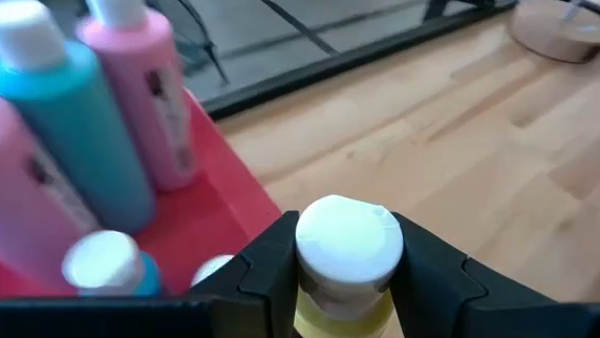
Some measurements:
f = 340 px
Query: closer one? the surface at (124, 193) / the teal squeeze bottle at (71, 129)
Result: teal squeeze bottle at (71, 129)
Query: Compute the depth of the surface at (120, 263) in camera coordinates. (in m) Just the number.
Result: 0.148
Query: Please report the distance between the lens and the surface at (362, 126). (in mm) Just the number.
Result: 365
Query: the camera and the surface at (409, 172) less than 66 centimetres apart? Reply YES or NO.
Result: YES
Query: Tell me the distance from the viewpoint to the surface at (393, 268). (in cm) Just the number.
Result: 8.1
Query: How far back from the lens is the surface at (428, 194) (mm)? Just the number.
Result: 311
